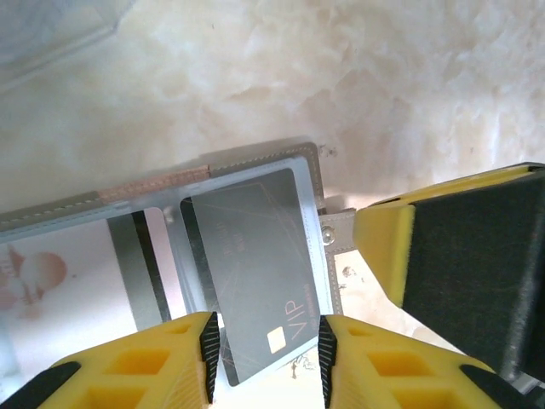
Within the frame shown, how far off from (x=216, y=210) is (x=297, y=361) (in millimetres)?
98

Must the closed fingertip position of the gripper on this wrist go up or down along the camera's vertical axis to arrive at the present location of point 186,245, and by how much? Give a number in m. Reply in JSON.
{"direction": "up", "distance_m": 0.019}

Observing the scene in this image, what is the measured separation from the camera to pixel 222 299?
0.452ft

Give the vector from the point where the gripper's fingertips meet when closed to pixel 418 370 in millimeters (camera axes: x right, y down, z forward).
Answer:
(30, -1, -27)

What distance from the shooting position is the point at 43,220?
113 millimetres

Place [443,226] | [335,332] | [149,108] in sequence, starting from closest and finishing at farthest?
[335,332], [443,226], [149,108]

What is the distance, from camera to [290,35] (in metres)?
0.159

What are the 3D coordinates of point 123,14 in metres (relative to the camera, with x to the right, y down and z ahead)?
(-0.052, -0.070, 0.120)

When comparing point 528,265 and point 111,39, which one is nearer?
point 528,265

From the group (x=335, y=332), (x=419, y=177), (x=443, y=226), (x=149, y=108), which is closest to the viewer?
(x=335, y=332)

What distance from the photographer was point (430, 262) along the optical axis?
0.104 metres

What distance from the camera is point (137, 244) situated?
0.392 feet

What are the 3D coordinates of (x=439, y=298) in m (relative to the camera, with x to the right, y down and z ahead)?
(0.054, 0.028, 0.104)

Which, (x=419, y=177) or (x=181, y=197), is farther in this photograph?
(x=419, y=177)

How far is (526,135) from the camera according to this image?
1.008 feet

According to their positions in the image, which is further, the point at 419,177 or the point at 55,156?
the point at 419,177

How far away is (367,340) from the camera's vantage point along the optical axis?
0.238ft

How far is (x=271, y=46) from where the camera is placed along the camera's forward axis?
6.08 inches

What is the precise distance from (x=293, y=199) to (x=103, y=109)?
8.6 centimetres

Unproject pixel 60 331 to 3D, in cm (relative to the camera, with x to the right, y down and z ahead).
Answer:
(-6.9, 4.1, 11.0)

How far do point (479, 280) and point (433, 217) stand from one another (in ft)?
0.071

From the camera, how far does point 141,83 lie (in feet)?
0.412

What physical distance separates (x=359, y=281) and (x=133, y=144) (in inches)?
5.73

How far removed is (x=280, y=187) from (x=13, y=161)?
9.9cm

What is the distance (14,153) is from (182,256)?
0.065 meters

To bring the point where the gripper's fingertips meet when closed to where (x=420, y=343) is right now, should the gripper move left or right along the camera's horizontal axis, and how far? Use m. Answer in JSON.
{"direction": "right", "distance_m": 0.032}

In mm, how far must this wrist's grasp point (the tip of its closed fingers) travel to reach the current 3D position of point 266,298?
56
